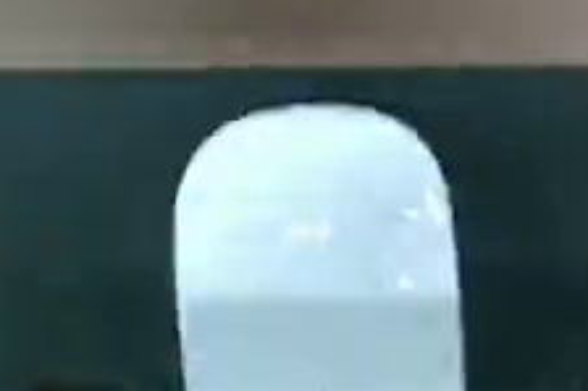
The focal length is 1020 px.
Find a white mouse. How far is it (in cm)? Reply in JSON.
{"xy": [316, 261], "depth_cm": 20.5}
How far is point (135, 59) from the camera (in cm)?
22.4
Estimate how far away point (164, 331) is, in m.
0.237
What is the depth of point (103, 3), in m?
0.222
